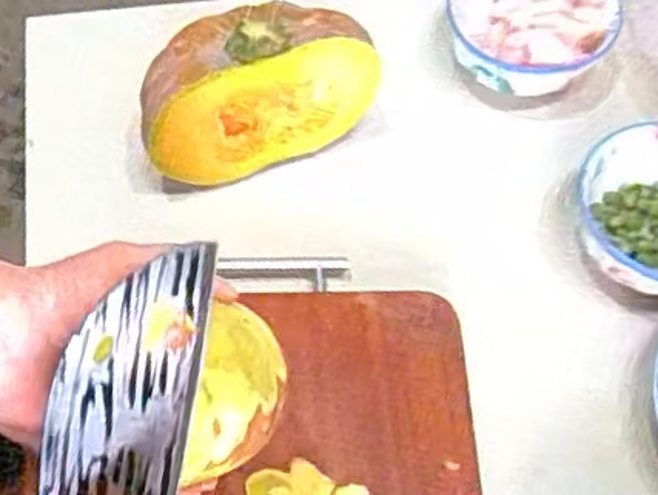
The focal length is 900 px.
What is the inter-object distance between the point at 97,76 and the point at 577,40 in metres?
0.356

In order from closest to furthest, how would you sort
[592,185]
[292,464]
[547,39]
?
[292,464]
[592,185]
[547,39]

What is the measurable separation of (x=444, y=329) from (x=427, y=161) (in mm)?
162

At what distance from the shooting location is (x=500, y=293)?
0.640m

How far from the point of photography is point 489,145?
689mm

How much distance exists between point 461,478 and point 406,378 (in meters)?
0.068

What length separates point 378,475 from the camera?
0.529m

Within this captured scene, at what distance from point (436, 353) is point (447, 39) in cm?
27.8

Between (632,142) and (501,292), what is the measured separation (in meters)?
0.131

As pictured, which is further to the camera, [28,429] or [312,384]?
[312,384]

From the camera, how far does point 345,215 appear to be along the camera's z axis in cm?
66.7

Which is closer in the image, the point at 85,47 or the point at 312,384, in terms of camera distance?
the point at 312,384

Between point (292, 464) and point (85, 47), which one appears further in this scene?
point (85, 47)

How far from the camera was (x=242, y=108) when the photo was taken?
61.2cm

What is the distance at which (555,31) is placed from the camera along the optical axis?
2.259 ft

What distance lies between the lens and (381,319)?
57.2 cm

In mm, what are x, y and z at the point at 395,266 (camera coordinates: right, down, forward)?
(47, 14, 654)

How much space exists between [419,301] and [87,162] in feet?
0.882

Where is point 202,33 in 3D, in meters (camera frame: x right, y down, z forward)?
(-0.084, -0.141, 0.597)

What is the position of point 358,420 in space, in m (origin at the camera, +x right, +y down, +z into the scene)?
(0.018, 0.105, 0.544)

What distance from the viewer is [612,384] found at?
0.602 metres

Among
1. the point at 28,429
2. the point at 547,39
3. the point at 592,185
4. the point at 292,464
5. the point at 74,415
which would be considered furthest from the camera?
the point at 547,39

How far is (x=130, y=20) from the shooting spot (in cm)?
70.3
